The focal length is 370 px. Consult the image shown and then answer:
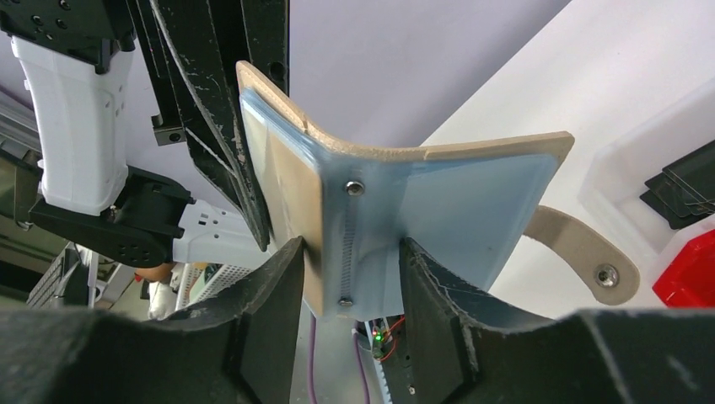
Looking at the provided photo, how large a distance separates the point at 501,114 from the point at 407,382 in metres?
0.436

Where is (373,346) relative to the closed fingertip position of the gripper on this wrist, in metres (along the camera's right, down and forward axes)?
(0.027, 0.193, 0.384)

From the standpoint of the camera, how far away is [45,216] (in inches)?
13.38

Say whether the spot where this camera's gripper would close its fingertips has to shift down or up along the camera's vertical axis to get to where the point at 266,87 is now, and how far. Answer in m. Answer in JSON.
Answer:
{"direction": "up", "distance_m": 0.056}

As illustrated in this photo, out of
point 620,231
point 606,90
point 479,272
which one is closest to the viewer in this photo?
point 479,272

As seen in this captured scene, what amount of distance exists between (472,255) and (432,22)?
58.3 centimetres

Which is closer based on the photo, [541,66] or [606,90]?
[606,90]

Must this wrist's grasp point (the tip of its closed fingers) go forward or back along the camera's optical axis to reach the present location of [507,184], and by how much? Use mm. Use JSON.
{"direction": "back", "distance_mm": 20}

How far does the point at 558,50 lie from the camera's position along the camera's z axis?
57.4 cm

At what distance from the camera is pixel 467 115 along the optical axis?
659 mm

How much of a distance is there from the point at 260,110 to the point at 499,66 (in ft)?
2.246

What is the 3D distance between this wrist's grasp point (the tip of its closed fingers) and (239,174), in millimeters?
66

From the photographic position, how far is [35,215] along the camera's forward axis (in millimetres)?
339

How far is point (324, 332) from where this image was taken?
64.8cm

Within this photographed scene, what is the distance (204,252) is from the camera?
0.410 metres

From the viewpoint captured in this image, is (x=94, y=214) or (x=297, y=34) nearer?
(x=94, y=214)

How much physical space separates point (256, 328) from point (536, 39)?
71.7 centimetres

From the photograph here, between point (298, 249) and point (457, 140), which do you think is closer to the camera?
point (298, 249)

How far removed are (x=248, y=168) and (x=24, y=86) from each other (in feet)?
2.087

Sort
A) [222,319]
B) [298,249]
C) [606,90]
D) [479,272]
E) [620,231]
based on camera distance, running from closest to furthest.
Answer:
1. [222,319]
2. [298,249]
3. [479,272]
4. [620,231]
5. [606,90]

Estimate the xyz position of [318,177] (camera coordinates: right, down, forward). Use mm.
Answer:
(-12, -8, 117)

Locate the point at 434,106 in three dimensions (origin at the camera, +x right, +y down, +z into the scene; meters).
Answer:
(0.156, -0.192, 0.722)

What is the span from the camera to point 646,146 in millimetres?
352

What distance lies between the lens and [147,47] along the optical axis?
169 mm

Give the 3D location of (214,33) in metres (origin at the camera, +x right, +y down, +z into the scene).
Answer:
(-0.060, -0.072, 0.153)

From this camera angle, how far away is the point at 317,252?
0.141 metres

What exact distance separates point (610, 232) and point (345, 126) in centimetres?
47.6
